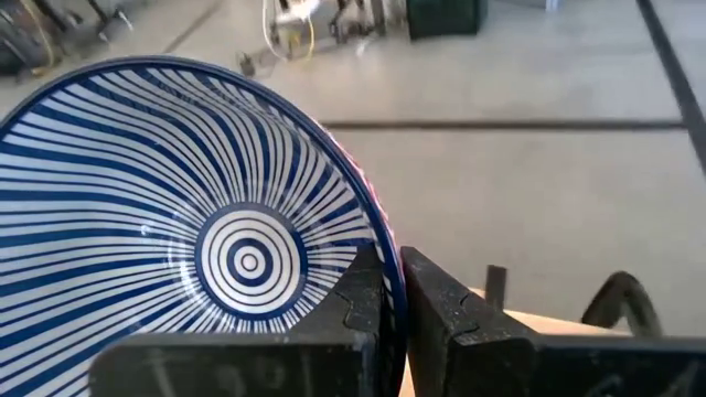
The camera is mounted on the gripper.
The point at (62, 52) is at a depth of 11 ft.
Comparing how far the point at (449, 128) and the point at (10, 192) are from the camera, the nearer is the point at (10, 192).
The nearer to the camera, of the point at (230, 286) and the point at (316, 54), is the point at (230, 286).
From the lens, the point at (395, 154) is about 5 ft away.
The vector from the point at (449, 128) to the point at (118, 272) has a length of 5 ft.
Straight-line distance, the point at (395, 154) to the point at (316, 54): 4 ft.
